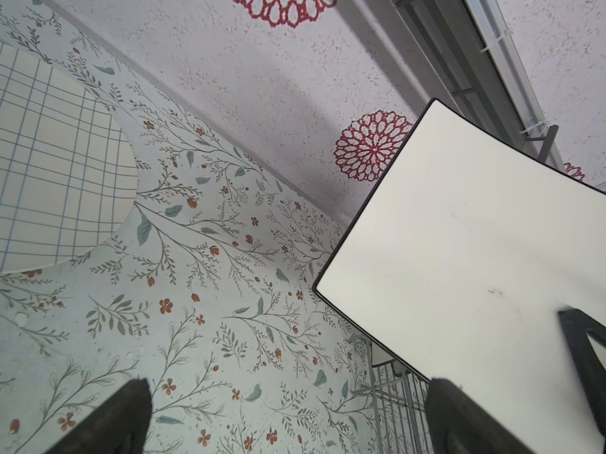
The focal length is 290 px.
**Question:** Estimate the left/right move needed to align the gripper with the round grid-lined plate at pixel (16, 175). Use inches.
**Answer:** It's 10.5 inches left.

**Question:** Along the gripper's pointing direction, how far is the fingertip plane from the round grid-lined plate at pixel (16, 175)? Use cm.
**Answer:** The round grid-lined plate at pixel (16, 175): 22.6 centimetres.

